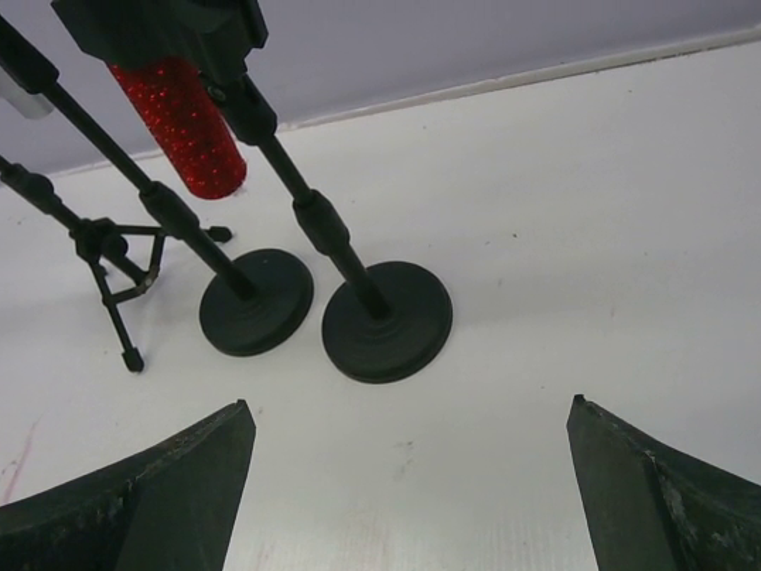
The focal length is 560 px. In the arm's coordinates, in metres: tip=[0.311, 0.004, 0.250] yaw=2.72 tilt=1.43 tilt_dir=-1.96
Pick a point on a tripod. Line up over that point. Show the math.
Tripod: at (99, 239)
Where the gripper would land: (522, 568)
Gap right in the picture ≈ -0.330 m
Gap up in the picture ≈ 0.271 m
Picture right, in the arm's axes = (cos(yaw), sin(yaw)) = (cos(2.72), sin(2.72)) = (-0.912, 0.409)
Picture up, in the arm's axes = (-sin(yaw), cos(yaw)) = (-0.409, -0.912)
Move = gap right × picture right + gap up × picture up = -0.330 × (-0.912, 0.409) + 0.271 × (-0.409, -0.912) = (0.190, -0.382) m
Goal = tip + move = (0.311, 0.004) + (0.190, -0.382) = (0.501, -0.378) m
Length of the move = √(0.190² + (-0.382)²) = 0.427 m
Lined up to begin with (within 0.02 m)? 0.427 ≥ 0.02, so no
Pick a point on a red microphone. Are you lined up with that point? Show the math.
Red microphone: at (166, 92)
Where the gripper would land: (522, 568)
Gap right in the picture ≈ -0.128 m
Gap up in the picture ≈ 0.190 m
Picture right, in the arm's axes = (cos(yaw), sin(yaw)) = (cos(2.72), sin(2.72)) = (-0.912, 0.409)
Picture up, in the arm's axes = (-sin(yaw), cos(yaw)) = (-0.409, -0.912)
Move = gap right × picture right + gap up × picture up = -0.128 × (-0.912, 0.409) + 0.190 × (-0.409, -0.912) = (0.039, -0.226) m
Goal = tip + move = (0.311, 0.004) + (0.039, -0.226) = (0.350, -0.222) m
Length of the move = √(0.039² + (-0.226)²) = 0.229 m
Lined up (within 0.02 m)? 0.229 ≥ 0.02, so no
